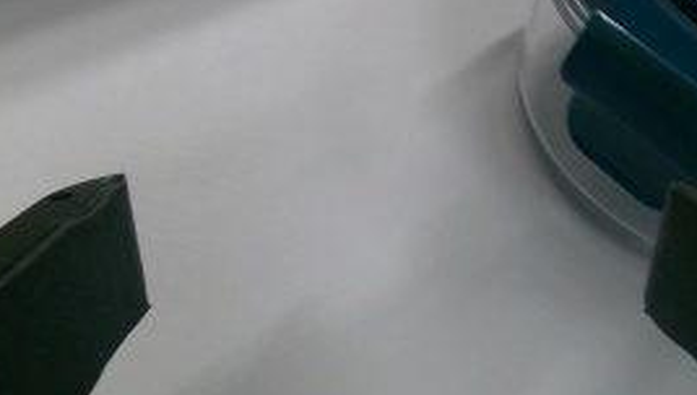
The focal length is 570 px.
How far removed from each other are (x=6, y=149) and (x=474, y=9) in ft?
0.56

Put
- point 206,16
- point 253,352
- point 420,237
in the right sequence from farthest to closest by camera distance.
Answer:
point 206,16 → point 420,237 → point 253,352

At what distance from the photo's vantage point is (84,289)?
78mm

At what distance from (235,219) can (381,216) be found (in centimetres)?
4.1

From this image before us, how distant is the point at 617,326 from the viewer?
0.15 metres

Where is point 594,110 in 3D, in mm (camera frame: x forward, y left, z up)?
(137, -60, 21)

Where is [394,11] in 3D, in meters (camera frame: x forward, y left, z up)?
(0.216, -0.017, 0.070)

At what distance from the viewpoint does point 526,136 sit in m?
0.19

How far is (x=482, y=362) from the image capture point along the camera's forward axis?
0.465 ft

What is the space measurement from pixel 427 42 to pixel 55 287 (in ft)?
0.55

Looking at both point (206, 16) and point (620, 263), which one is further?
point (206, 16)

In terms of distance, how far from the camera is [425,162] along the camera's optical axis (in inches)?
6.95

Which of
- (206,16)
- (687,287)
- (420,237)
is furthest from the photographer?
(206,16)

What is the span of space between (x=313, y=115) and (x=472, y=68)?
63 millimetres

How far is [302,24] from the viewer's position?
205 millimetres

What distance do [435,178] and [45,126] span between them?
0.12 meters

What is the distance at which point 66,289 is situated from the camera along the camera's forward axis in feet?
0.24

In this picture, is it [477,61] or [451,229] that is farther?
[477,61]

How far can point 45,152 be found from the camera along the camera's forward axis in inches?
6.31

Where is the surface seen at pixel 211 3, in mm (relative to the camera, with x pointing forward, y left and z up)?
(205, 49, 69)

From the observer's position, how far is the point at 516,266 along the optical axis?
0.522 feet

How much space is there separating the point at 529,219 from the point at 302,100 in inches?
3.17

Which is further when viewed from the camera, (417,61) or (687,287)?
(417,61)
